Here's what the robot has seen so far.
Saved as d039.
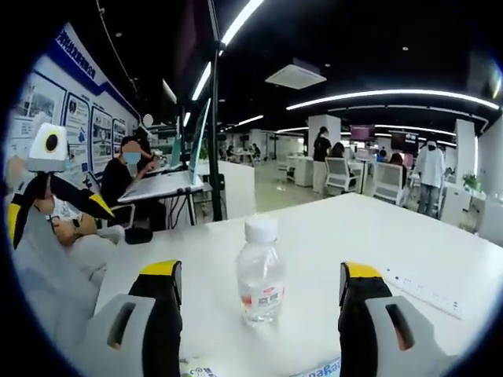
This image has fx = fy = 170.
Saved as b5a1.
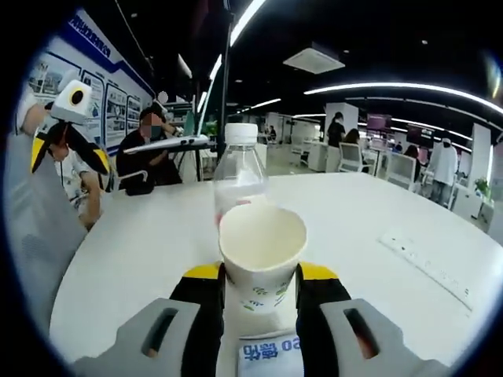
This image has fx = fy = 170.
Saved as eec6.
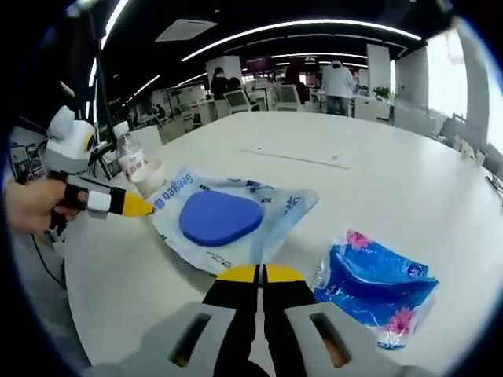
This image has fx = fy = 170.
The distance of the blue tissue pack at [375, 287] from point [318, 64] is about 3.43 metres.
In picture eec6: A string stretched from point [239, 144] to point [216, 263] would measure 0.42 metres.
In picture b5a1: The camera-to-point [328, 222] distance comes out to 0.32 metres.
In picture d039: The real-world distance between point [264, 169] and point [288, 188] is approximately 1.71 metres.
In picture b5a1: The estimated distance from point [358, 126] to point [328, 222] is 6.15 metres.
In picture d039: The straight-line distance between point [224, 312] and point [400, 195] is 2.59 metres.
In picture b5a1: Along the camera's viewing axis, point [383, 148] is 2.51 metres out.
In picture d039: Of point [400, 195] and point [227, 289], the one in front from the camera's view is point [227, 289].
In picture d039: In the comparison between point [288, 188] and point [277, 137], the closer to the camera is point [288, 188].
